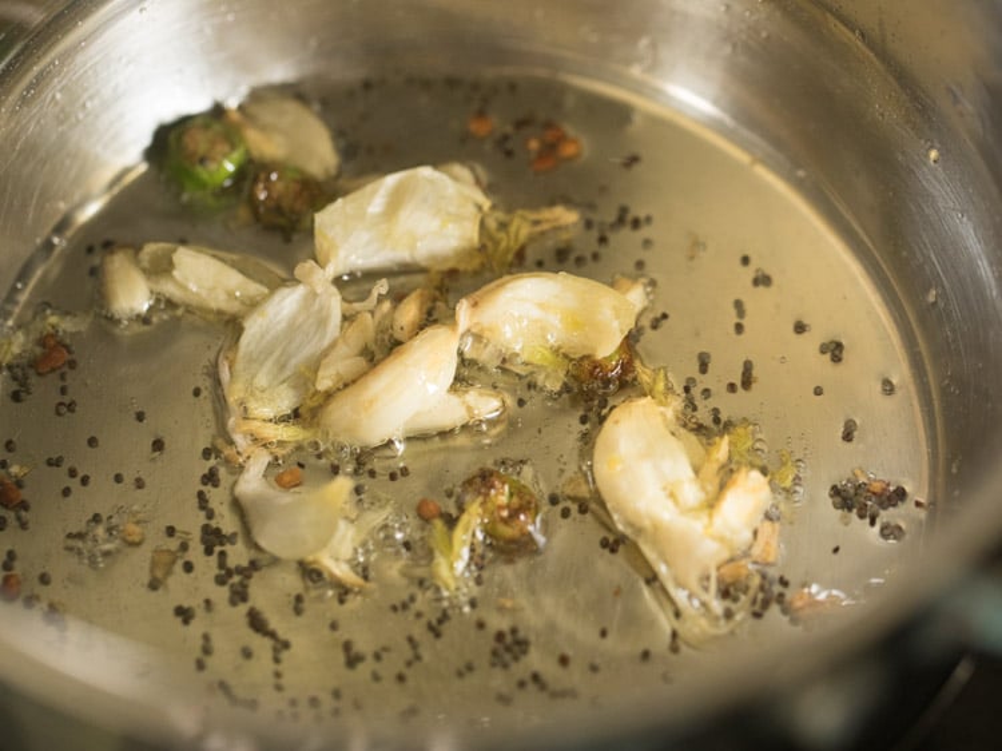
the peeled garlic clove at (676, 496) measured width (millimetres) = 15
